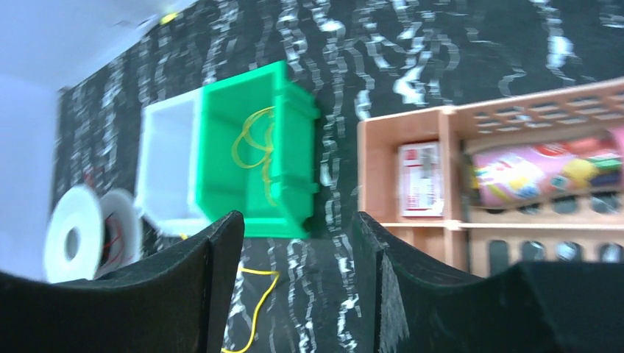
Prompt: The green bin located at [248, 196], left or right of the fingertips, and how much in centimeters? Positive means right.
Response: -7.4

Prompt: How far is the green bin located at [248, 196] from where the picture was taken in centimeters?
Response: 41.9

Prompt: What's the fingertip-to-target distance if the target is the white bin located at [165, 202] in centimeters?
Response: 36.1

